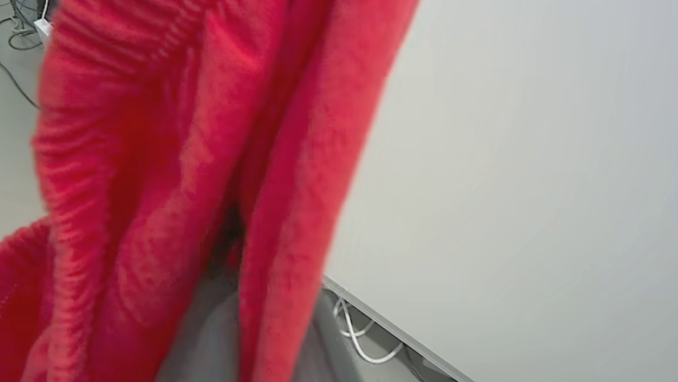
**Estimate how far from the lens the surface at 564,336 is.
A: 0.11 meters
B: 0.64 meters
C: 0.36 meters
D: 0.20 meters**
B: 0.64 meters

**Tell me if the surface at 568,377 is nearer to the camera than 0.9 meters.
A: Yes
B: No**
A: Yes

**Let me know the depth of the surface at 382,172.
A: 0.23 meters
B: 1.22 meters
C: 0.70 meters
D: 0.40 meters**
C: 0.70 meters

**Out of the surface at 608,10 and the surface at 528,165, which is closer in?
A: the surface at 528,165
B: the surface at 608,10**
B: the surface at 608,10

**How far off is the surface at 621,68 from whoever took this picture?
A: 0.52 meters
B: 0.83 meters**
A: 0.52 meters

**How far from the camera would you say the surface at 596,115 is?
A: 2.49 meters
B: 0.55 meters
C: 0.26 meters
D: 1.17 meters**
B: 0.55 meters

